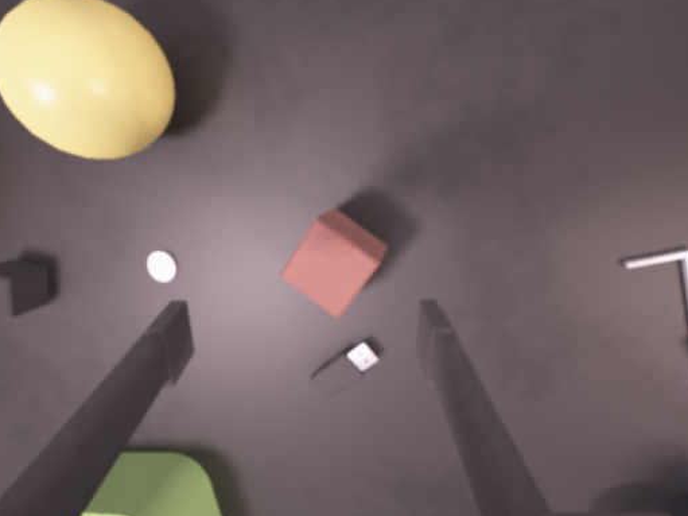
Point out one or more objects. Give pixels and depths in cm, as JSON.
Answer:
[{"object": "ball", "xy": [82, 76], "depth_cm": 14.0}, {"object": "cube", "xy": [334, 262], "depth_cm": 16.5}, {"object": "plug", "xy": [344, 369], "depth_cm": 20.6}, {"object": "coin", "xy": [162, 266], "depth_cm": 22.3}]

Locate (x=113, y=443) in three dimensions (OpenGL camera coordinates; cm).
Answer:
(-4.6, -3.7, -7.6)

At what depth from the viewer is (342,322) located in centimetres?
20.9

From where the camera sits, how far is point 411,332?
7.92 inches

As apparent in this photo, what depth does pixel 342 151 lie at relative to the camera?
185 millimetres

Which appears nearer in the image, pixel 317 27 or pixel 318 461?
pixel 317 27

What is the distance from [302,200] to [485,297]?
104 millimetres

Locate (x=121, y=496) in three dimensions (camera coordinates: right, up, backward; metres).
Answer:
(-0.134, -0.144, -0.231)

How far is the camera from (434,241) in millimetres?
186

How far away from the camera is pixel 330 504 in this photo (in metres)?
0.243

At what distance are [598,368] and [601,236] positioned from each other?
0.065 metres

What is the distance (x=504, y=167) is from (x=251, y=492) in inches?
9.94

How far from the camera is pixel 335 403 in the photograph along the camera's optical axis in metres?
0.223

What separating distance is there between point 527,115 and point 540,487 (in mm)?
192

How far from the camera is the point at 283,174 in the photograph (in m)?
0.194

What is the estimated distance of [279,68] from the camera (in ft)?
0.594
